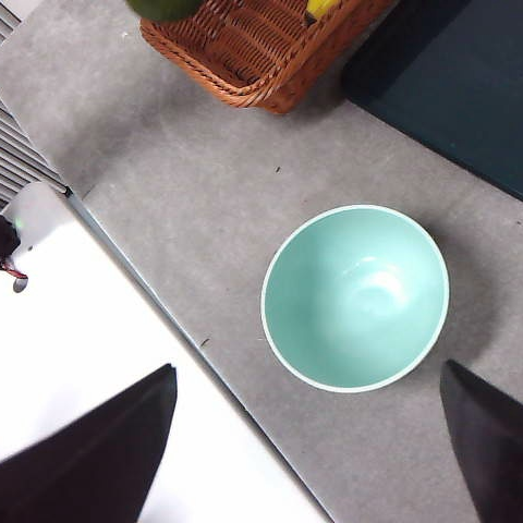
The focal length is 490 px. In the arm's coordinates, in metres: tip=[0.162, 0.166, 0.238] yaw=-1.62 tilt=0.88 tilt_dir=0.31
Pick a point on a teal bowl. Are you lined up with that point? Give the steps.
Teal bowl: at (356, 291)
Going straight down, the gripper lands at: (443, 446)
Gap right in the image ≈ -0.048 m
Gap up in the image ≈ 0.107 m
Image right, in the arm's axes = (cos(yaw), sin(yaw)) = (cos(-1.62), sin(-1.62)) = (-0.049, -0.999)
Image up, in the arm's axes = (-sin(yaw), cos(yaw)) = (0.999, -0.049)
Move = gap right * image right + gap up * image up = -0.048 * (-0.049, -0.999) + 0.107 * (0.999, -0.049) = (0.109, 0.043) m
Target = tip + move = (0.162, 0.166) + (0.109, 0.043) = (0.271, 0.209) m
Distance to move = sqrt(0.109^2 + 0.043^2) = 0.117 m
Lined up (within 0.02 m)? 0.117 >= 0.02, so no
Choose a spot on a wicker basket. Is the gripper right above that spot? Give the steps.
Wicker basket: at (252, 51)
Going straight down, the gripper lands at: (443, 446)
Gap right in the image ≈ -0.138 m
Gap up in the image ≈ 0.360 m
Image right, in the arm's axes = (cos(yaw), sin(yaw)) = (cos(-1.62), sin(-1.62)) = (-0.049, -0.999)
Image up, in the arm's axes = (-sin(yaw), cos(yaw)) = (0.999, -0.049)
Move = gap right * image right + gap up * image up = -0.138 * (-0.049, -0.999) + 0.360 * (0.999, -0.049) = (0.366, 0.120) m
Target = tip + move = (0.162, 0.166) + (0.366, 0.120) = (0.528, 0.286) m
Distance to move = sqrt(0.366^2 + 0.120^2) = 0.385 m
Lined up (within 0.02 m)? 0.385 >= 0.02, so no
